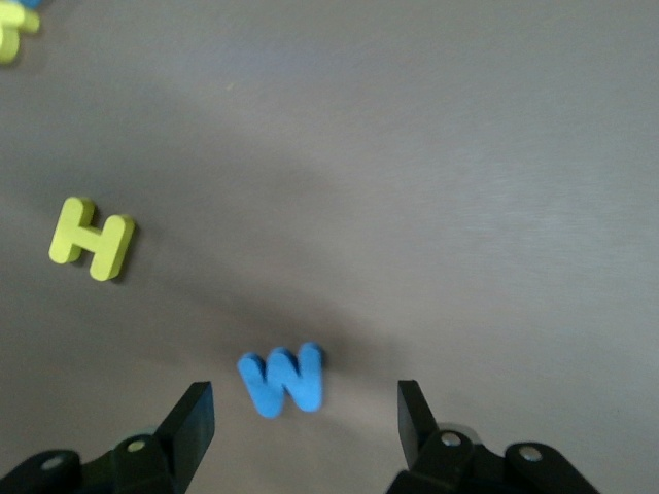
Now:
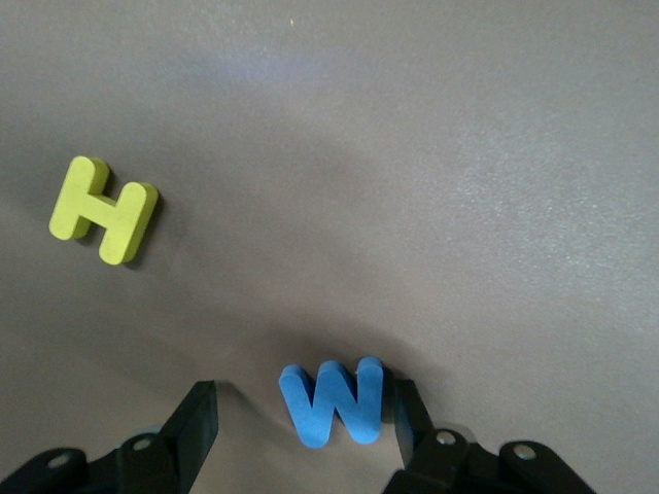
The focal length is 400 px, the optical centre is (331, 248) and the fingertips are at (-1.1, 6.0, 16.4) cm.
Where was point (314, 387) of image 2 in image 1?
[266, 369]
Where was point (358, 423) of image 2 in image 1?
[303, 395]
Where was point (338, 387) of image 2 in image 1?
[285, 368]
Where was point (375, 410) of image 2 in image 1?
[315, 384]
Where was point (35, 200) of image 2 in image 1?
[36, 232]
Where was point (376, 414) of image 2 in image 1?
[316, 387]
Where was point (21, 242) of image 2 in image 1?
[26, 267]
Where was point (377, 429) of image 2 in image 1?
[318, 399]
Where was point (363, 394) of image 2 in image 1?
[306, 372]
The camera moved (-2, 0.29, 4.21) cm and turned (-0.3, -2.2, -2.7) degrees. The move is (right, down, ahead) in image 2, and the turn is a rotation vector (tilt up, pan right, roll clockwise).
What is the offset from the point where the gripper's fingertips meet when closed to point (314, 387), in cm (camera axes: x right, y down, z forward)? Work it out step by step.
Same point in image 1: (266, 369)
Lens distortion: small
Corrected for the turn = (266, 369) rotated by (0.3, 2.2, 2.7) degrees = (276, 363)
Shift in x = 276 - 314 = -38 px
Pixels from centre = 276 - 331 = -55 px
Depth = (focal length * move right - pixels from centre * move ahead) / shift = (400 * (-2) - (-55) * 4.21) / (-38) = (-800 - (-231.55)) / (-38) = -568.45 / (-38) = 15.0 cm
Right of the camera = (x - centre x) * depth / focal length = (314 - 331) * 15.0 / 400 = -0.6 cm
Down from the camera = (y - centre y) * depth / focal length = (387 - 248) * 15.0 / 400 = 5.2 cm
Offset = (right, down, depth) - fingertips = (-0.6, 5.2, 15.0) - (-1.1, 6.0, 16.4) = (0.5, -0.8, -1.4) cm
Between the fingers? yes
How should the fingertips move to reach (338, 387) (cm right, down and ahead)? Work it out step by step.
Same point in image 1: (285, 368)
Lens distortion: small
Corrected for the turn = (285, 368) rotated by (0.3, 2.2, 2.7) degrees = (295, 363)
Shift in x = 295 - 338 = -43 px
Pixels from centre = 295 - 331 = -36 px
Depth = (focal length * move right - pixels from centre * move ahead) / shift = (400 * (-2) - (-36) * 4.21) / (-43) = (-800 - (-151.56)) / (-43) = -648.44 / (-43) = 15.1 cm
Right of the camera = (x - centre x) * depth / focal length = (338 - 331) * 15.1 / 400 = 0.3 cm
Down from the camera = (y - centre y) * depth / focal length = (387 - 248) * 15.1 / 400 = 5.2 cm
Offset = (right, down, depth) - fingertips = (0.3, 5.2, 15.1) - (-1.1, 6.0, 16.4) = (1.4, -0.8, -1.3) cm
Between the fingers? yes
